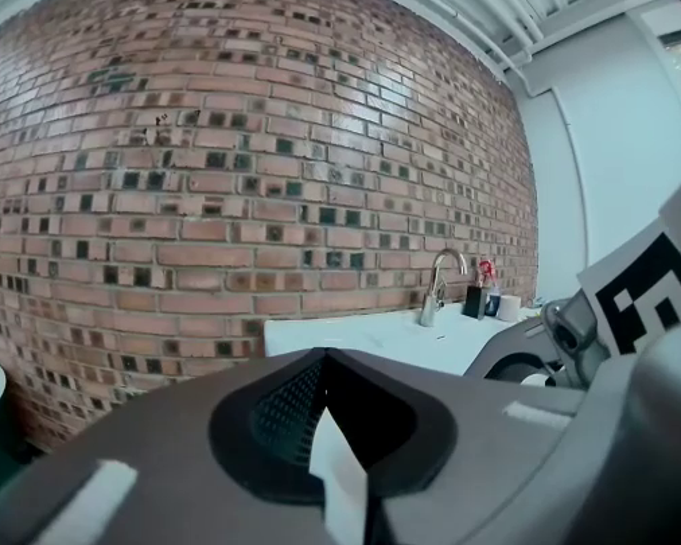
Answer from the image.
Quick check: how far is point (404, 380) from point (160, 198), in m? 0.579 m
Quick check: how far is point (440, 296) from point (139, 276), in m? 0.903 m
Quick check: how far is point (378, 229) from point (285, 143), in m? 0.369 m
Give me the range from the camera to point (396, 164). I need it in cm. 61.3 cm
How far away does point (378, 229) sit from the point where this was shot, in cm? 61.1 cm
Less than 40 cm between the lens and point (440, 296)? no
